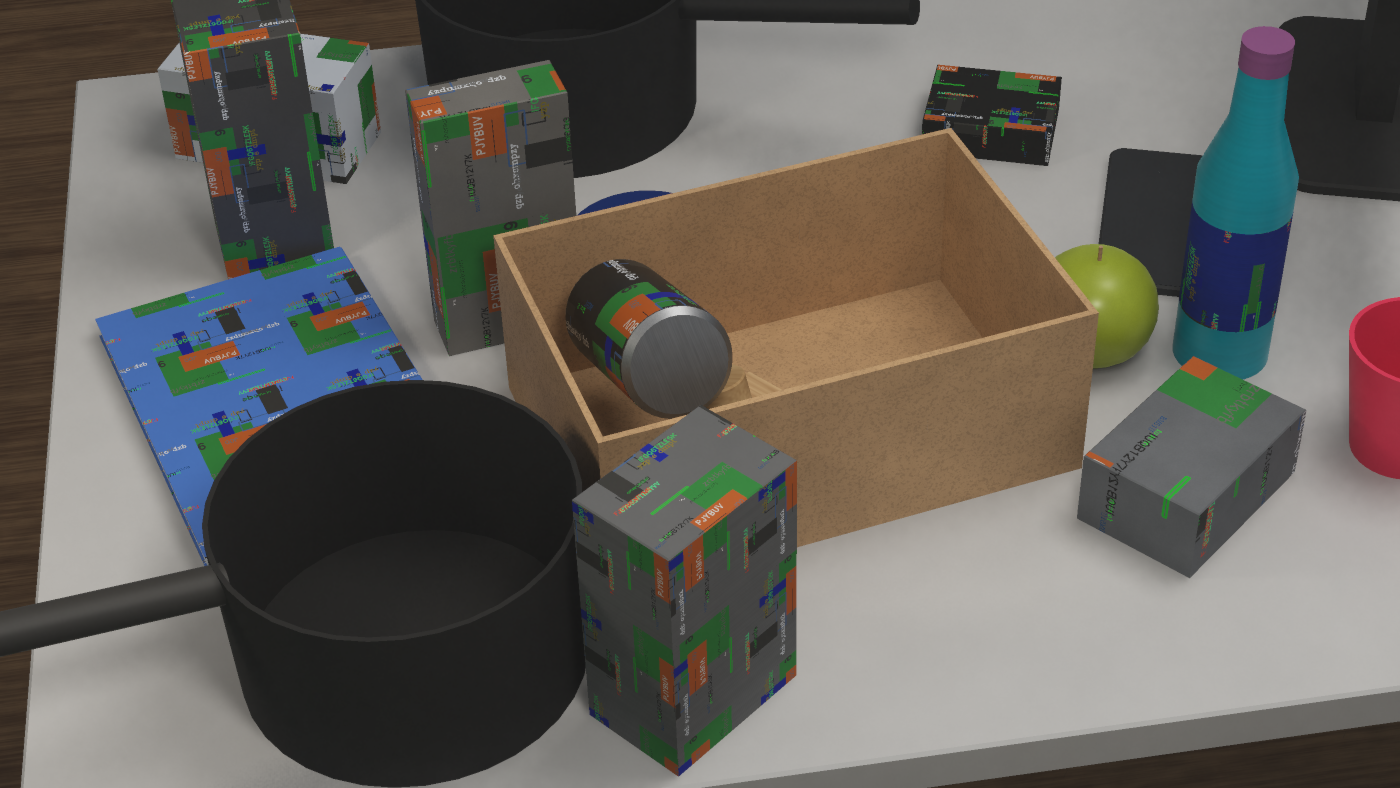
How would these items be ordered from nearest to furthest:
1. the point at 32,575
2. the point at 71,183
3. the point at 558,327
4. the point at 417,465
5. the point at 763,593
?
the point at 763,593, the point at 417,465, the point at 558,327, the point at 71,183, the point at 32,575

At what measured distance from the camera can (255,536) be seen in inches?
51.64

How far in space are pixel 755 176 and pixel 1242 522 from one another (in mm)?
359

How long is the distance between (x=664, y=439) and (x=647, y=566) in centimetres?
7.9

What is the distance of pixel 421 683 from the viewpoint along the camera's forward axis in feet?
3.909

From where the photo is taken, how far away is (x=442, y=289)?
4.845 feet

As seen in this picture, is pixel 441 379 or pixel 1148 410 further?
pixel 441 379

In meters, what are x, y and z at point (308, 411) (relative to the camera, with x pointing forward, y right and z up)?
(1.306, -0.217, -0.010)

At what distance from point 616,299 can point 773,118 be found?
395mm

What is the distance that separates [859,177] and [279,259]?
1.299 ft

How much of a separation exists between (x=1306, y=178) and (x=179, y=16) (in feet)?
2.501

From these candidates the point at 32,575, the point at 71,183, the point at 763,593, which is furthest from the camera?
the point at 32,575

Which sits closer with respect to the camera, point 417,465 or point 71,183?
point 417,465

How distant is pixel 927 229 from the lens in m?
1.524

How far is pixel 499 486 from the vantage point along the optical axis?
4.425 feet

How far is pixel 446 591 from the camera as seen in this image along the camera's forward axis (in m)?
1.347

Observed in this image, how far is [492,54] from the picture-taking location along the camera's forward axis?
1.597m

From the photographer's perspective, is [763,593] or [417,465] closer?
[763,593]

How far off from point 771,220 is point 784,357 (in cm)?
9.0

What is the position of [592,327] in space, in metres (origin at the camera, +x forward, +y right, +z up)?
(1.366, -0.062, 0.039)

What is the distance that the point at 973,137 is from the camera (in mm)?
1652

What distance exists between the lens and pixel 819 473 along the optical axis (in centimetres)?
134.1

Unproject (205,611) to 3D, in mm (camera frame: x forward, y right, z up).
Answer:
(1346, -282, -124)
